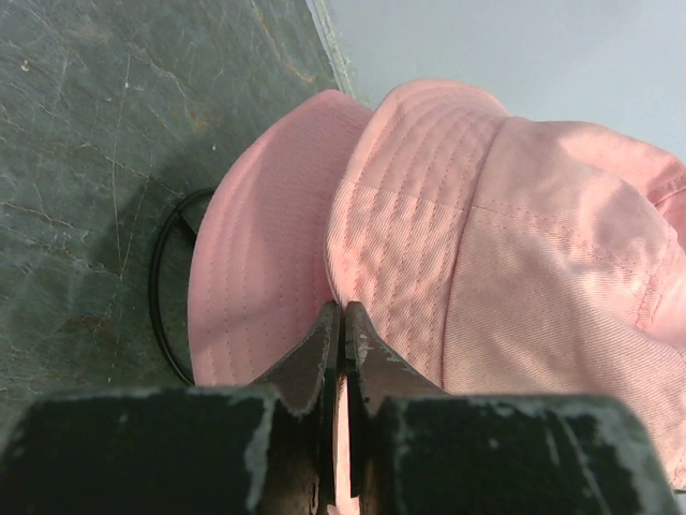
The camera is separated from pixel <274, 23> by 15.3 inches.
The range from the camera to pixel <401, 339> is 5.6 inches.
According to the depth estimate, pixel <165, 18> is 10.2 inches from the camera.
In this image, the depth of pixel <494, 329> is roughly 5.3 inches.
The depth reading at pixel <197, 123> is 11.0 inches.
